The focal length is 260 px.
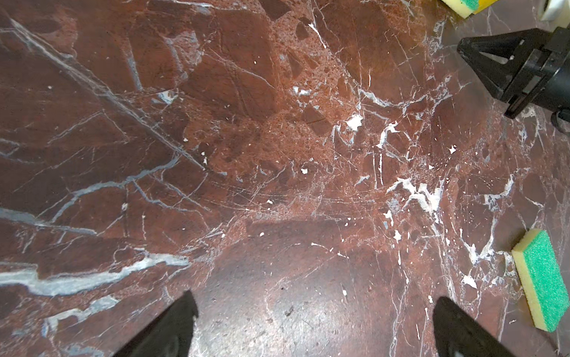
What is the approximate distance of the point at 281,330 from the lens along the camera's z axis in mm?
219

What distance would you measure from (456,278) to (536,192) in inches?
9.51

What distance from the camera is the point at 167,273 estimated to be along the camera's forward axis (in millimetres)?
194

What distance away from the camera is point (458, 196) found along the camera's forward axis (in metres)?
0.311

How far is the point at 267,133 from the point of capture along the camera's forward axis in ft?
0.744

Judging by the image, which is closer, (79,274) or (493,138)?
(79,274)

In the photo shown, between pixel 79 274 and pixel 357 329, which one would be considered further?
pixel 357 329

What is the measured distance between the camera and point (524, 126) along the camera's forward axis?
388 millimetres

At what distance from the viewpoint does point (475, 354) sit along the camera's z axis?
0.067 metres

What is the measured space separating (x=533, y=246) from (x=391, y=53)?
0.326 meters

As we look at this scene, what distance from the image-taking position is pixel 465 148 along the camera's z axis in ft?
1.061

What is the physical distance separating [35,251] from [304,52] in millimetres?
240

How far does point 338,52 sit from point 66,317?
29.0 cm

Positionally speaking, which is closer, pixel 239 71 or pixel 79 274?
pixel 79 274

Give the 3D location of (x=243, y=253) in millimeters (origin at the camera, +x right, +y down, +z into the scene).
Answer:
(-32, 55, 213)

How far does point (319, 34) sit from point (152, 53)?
15.3cm

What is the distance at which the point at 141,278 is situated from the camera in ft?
0.619

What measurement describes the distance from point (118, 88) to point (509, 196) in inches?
19.32

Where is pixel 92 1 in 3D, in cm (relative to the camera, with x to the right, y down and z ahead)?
(-13.3, -11.7, 18.9)

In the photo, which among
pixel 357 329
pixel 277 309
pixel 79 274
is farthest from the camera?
pixel 357 329

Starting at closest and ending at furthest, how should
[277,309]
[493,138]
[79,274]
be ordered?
[79,274], [277,309], [493,138]

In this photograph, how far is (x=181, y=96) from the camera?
0.672ft

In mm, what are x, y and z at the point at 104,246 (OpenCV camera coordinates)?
(-116, 41, 183)
